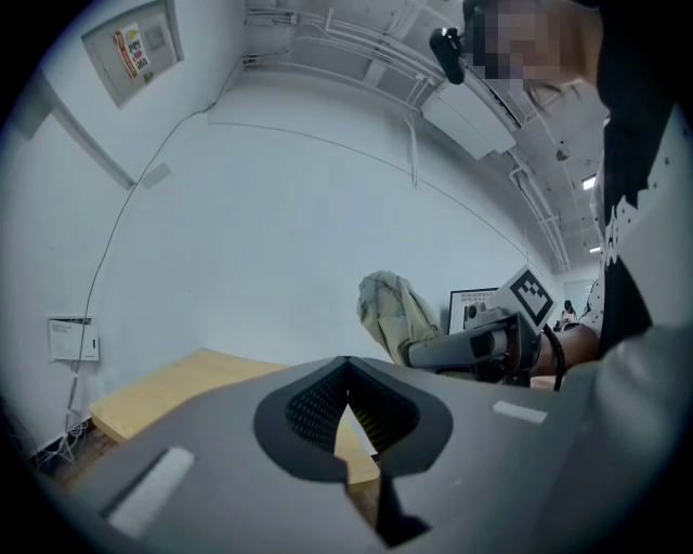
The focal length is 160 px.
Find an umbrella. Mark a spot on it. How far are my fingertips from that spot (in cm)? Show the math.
Where the fingertips would meet: at (357, 350), depth ≈ 11.0 cm
Umbrella: at (395, 314), depth ≈ 17.5 cm
Ahead = object depth − fingertip depth = 17.5 − 11.0 = 6.5 cm
Right of the fingertips ≈ 4.7 cm
Down from the fingertips ≈ -1.0 cm
Straight-line distance = √(ahead² + right² + down²) = √(6.5² + 4.7² + (-1.0)²) = 8.1 cm
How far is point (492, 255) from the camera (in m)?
1.34
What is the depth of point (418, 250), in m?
1.01
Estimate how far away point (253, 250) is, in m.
0.72
